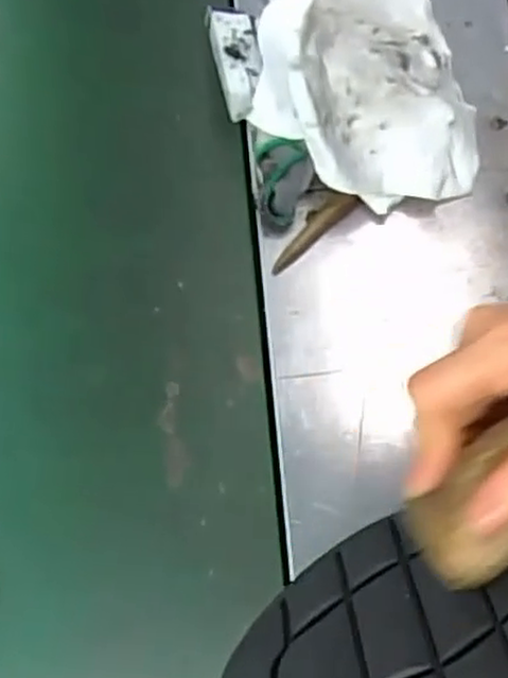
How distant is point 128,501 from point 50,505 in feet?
0.18

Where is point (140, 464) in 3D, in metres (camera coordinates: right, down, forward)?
(-0.080, 0.089, 0.587)

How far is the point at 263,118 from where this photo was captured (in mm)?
547

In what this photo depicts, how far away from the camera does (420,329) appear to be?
56.2 cm

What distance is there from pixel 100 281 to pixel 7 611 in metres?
0.24

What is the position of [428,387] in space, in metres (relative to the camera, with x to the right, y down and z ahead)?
(0.062, 0.017, 0.271)

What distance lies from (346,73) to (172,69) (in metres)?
0.19

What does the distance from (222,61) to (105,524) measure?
1.160 feet

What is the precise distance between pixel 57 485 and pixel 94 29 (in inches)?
15.21

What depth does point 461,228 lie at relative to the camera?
0.57 m

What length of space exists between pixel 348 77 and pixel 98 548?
378 millimetres

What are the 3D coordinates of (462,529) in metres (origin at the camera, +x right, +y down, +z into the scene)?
(0.077, 0.069, 0.285)

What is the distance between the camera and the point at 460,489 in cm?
28.9

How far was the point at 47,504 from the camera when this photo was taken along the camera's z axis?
58.4cm

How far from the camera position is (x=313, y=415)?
55.2 cm

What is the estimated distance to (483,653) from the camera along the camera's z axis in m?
0.26

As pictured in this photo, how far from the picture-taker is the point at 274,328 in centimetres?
56.6

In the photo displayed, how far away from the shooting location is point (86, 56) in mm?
672
